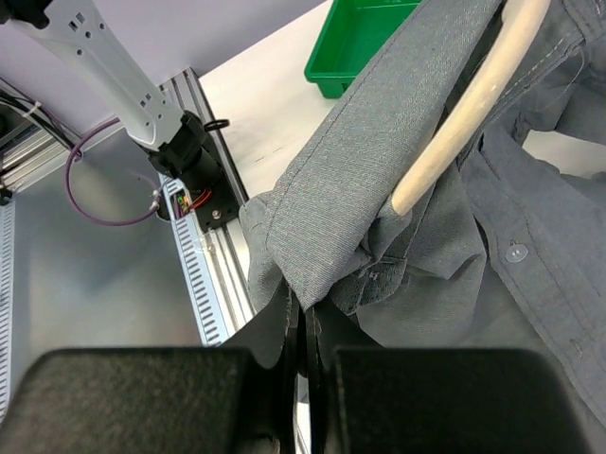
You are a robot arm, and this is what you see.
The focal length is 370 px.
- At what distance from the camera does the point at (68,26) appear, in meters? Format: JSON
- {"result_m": 0.33}
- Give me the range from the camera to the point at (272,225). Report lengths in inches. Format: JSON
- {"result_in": 5}
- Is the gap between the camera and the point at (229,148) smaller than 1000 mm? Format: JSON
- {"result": true}
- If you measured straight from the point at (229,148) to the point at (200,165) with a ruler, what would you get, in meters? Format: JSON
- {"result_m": 0.10}
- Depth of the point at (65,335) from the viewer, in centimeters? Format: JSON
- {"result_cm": 59}
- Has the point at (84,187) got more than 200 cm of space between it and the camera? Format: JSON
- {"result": false}
